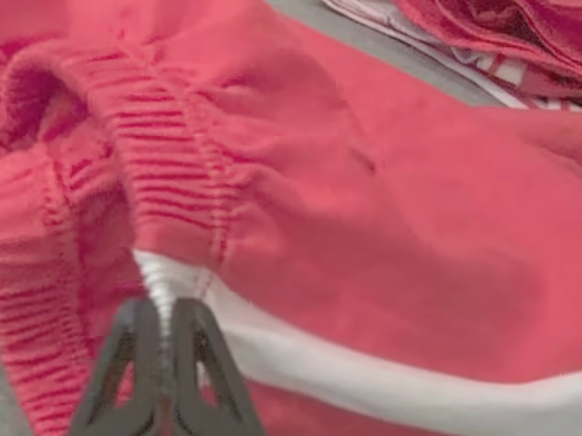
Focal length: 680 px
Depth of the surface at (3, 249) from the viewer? 11.3 cm.
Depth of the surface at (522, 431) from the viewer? 14.9 cm.
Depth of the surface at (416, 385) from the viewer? 13.5 cm.
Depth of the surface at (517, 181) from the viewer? 19.0 cm.
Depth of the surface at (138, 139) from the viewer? 11.4 cm.
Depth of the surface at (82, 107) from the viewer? 12.9 cm.
